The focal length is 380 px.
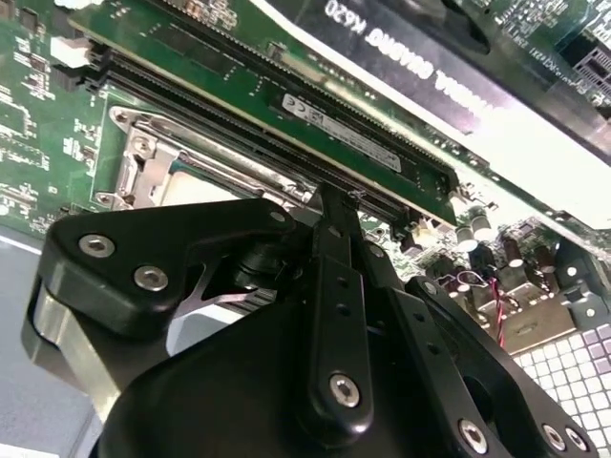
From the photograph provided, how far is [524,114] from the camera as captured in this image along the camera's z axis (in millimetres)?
62

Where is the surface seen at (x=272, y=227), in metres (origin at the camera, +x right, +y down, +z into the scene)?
(-0.009, 0.000, 0.104)

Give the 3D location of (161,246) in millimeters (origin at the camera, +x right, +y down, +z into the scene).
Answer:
(-30, 4, 79)

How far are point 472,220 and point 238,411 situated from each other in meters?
0.148

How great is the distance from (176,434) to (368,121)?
4.77 inches

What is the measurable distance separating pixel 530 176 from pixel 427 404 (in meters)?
0.046

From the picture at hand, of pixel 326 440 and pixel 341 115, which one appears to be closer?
pixel 326 440

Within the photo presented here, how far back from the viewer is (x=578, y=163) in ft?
0.219

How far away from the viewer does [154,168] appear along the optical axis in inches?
6.43

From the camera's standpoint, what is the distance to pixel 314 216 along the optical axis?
133mm

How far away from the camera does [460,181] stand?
15.8 centimetres

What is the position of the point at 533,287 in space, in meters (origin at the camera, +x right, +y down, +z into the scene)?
(0.110, 0.029, 0.179)

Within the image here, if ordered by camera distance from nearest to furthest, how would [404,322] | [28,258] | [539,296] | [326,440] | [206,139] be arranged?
1. [326,440]
2. [404,322]
3. [206,139]
4. [539,296]
5. [28,258]

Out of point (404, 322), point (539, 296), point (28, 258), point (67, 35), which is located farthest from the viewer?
point (28, 258)

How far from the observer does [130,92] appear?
0.458ft

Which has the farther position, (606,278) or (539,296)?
(539,296)

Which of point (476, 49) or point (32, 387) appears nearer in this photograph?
point (476, 49)

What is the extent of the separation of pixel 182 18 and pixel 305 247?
0.273ft

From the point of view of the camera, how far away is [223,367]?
0.213 ft

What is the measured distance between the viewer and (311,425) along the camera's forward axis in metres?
0.059

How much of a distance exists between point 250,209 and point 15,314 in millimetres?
176

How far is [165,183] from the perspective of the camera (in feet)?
0.553
